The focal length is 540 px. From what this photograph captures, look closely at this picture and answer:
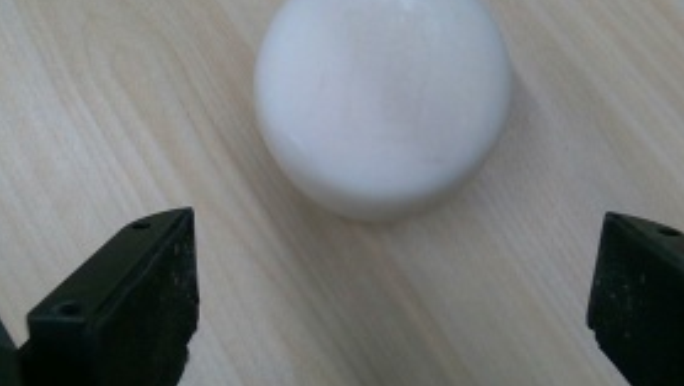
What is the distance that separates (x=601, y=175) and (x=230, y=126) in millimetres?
115

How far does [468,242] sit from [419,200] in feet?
0.132

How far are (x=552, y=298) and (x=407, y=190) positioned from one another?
2.60 inches

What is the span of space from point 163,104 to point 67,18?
0.042m

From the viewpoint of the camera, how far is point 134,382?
72 mm

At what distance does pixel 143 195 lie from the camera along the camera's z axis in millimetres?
162

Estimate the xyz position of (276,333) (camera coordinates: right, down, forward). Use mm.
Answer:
(-19, 41, 158)

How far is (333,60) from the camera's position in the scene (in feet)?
0.418

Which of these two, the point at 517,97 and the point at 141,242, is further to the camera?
the point at 517,97

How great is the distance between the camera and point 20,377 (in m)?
0.061

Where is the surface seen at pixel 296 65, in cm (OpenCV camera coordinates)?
(-1.1, -3.1, 12.8)

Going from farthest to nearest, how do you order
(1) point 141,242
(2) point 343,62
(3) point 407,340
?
(3) point 407,340 → (2) point 343,62 → (1) point 141,242

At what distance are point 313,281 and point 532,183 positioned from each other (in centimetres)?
7.3

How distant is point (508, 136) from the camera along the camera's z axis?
16.4cm

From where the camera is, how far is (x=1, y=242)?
160 millimetres

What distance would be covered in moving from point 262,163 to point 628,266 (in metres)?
0.107

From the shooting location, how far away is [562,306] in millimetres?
159

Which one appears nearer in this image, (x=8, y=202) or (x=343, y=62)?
(x=343, y=62)

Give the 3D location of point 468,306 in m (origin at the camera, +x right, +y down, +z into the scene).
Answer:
(0.038, 0.034, 0.159)

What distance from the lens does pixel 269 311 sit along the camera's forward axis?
0.158 meters

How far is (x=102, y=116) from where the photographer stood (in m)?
0.165

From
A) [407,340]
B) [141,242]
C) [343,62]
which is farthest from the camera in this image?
[407,340]

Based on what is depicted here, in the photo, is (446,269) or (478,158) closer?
(478,158)
